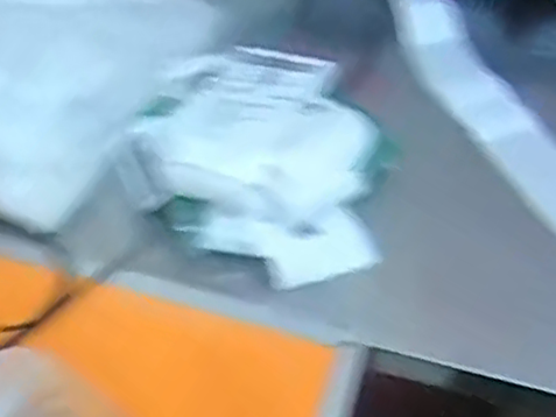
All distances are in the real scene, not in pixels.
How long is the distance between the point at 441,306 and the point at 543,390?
89 mm

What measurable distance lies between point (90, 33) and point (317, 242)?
0.26 m

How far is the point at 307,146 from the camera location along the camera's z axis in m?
0.59

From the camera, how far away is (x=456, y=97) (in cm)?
73.0

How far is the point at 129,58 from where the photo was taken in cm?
65.3

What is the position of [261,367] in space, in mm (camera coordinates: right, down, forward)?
(-11, 102, 507)

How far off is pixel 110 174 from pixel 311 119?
0.534 feet

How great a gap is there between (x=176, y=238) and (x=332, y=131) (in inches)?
5.74

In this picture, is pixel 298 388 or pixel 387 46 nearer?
pixel 298 388

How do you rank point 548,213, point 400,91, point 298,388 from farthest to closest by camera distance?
point 400,91 → point 548,213 → point 298,388

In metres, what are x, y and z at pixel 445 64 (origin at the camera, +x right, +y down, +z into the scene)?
(0.158, -0.136, 0.753)

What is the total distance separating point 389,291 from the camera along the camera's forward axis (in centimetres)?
58.2

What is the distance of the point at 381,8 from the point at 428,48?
0.06 meters

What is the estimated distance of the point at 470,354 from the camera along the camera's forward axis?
0.55 metres

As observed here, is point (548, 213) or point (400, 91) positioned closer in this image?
point (548, 213)

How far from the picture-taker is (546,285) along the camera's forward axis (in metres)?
0.59

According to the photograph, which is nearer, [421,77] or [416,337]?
[416,337]

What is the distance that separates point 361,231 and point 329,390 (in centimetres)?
13.7

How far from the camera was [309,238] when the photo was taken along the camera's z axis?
1.938 feet

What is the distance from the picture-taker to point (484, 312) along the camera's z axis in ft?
1.89

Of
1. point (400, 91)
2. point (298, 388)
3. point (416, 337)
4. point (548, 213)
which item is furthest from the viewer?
point (400, 91)

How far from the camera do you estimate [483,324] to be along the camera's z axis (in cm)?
56.9

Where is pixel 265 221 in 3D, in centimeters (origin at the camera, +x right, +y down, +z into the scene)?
(-0.9, 1.0, 58.3)
